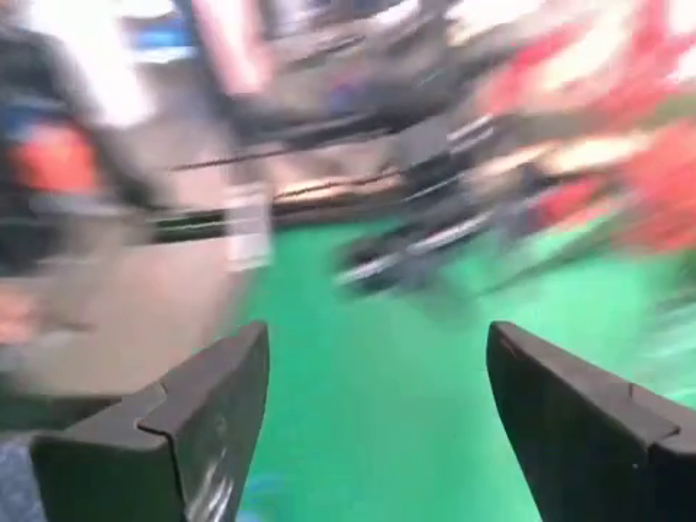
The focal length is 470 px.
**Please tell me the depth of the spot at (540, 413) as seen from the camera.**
Around 8.4cm

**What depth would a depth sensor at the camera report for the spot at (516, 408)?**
Around 9.2cm

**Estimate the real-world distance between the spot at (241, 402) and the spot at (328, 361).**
Around 53.5cm

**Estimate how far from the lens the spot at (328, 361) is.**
Around 60.8cm

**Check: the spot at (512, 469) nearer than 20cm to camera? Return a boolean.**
False

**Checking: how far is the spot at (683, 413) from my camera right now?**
Around 6.6cm

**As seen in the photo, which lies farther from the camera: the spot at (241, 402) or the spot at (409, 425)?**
The spot at (409, 425)

